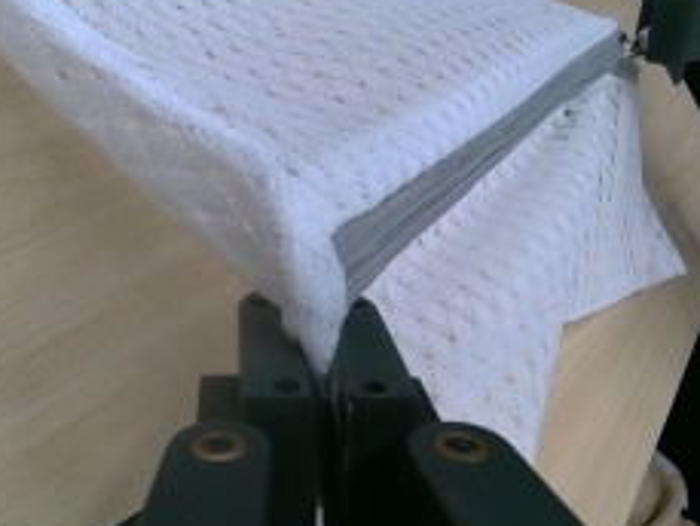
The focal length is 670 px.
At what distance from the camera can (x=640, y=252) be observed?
0.333 m

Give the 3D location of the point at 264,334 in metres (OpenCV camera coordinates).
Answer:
(-0.012, 0.010, 0.093)

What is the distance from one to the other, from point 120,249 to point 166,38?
0.052 m

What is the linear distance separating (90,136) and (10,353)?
0.040 metres

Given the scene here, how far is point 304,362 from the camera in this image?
87 millimetres

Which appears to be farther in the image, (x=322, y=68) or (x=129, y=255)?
(x=322, y=68)

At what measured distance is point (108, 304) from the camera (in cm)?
12.5

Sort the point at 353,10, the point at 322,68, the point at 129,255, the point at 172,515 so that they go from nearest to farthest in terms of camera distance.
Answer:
the point at 172,515
the point at 129,255
the point at 322,68
the point at 353,10

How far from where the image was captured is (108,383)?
119 millimetres

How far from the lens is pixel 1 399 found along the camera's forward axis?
0.103 meters

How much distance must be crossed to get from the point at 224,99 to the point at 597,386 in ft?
0.644

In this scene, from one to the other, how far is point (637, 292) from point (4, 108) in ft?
0.978

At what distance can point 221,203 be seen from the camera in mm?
97

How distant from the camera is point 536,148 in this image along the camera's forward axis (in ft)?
0.850

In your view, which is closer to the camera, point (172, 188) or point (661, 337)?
point (172, 188)

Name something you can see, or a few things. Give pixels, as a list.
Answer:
- mesh (310, 313)
- grey band (447, 185)

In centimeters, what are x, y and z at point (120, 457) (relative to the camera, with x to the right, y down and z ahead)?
(-4.3, 3.6, 11.7)

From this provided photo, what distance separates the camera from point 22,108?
0.124m
